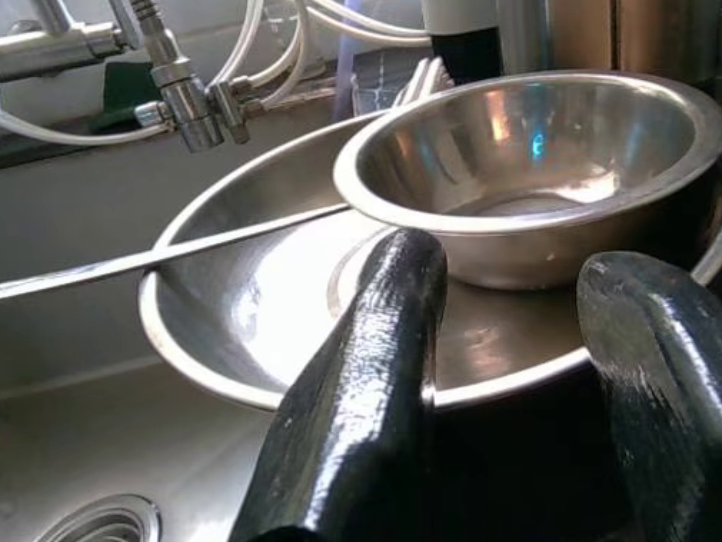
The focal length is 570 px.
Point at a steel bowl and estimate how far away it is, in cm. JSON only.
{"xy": [532, 173], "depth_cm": 22.1}
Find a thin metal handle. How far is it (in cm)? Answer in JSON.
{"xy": [147, 259], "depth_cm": 18.5}
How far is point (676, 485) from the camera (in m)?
0.063
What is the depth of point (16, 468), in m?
0.510
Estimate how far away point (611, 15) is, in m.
0.274
